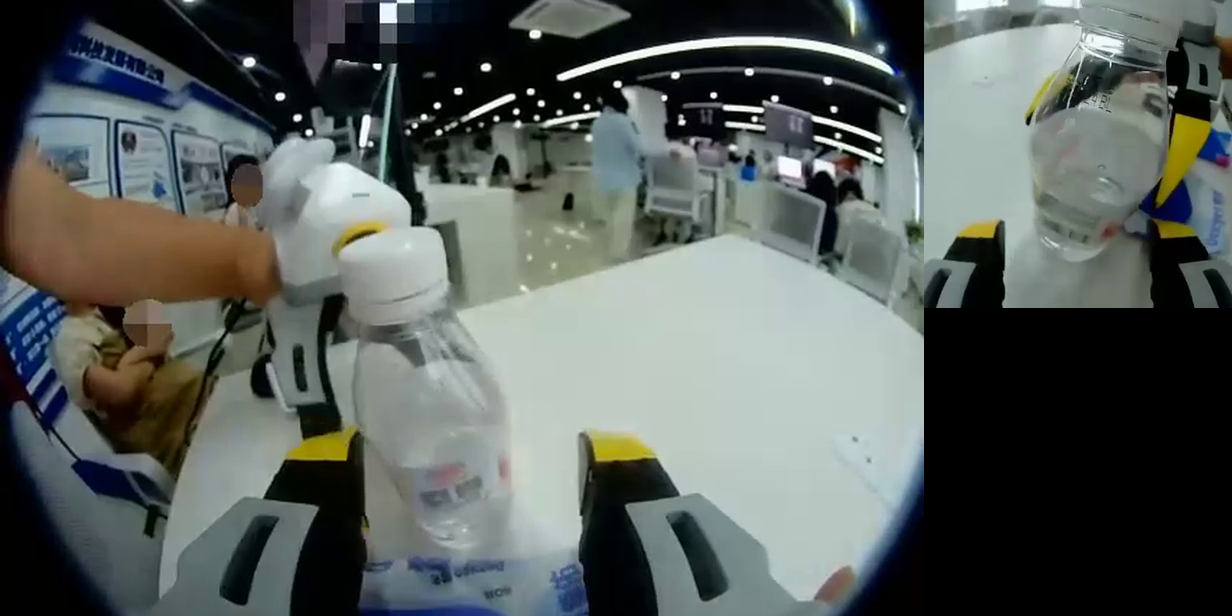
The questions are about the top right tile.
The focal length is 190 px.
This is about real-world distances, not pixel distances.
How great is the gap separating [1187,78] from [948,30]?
3.35m

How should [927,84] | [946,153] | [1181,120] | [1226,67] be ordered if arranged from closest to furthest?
[1181,120] → [1226,67] → [946,153] → [927,84]

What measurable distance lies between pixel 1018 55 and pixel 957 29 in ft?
8.77

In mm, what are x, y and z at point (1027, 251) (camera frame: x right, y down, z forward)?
(-42, 83, 138)

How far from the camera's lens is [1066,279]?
0.13 metres

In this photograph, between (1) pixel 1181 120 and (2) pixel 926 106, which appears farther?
(2) pixel 926 106

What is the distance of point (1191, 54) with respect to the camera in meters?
0.10

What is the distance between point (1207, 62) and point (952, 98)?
15.04 inches

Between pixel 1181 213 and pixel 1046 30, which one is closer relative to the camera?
pixel 1181 213

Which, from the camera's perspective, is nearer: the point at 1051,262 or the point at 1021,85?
the point at 1051,262

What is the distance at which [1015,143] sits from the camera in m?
0.23

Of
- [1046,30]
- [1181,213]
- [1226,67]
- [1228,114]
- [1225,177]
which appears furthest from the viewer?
[1228,114]

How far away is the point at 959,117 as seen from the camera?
0.25 meters

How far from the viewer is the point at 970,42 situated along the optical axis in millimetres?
650

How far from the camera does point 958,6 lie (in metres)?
2.40

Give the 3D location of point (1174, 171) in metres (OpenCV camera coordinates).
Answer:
(0.053, 0.010, 0.092)

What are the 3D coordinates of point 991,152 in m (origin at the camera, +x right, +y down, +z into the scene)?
(-0.105, -0.001, 0.211)

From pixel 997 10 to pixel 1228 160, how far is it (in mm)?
2812

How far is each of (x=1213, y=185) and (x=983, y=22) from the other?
108.69 inches

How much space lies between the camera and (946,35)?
1.95 metres

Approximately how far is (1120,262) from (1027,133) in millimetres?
192

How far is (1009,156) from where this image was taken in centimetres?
21.0

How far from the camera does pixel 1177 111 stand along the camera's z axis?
0.10 meters
